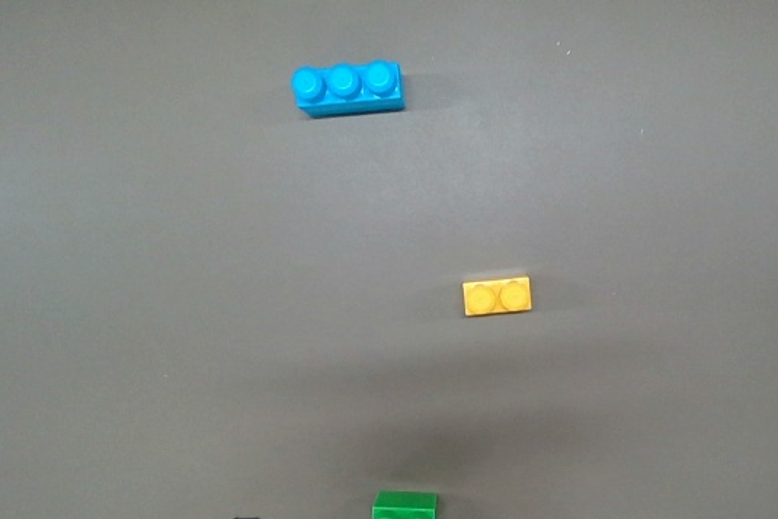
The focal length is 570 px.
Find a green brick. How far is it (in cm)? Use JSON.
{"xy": [403, 516], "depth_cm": 56.0}
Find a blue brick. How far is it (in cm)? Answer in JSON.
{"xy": [348, 86], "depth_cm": 48.5}
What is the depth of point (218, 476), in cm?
59.3
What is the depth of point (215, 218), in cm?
55.3
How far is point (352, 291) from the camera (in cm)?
56.5
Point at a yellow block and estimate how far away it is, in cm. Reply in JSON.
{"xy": [499, 298], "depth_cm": 52.8}
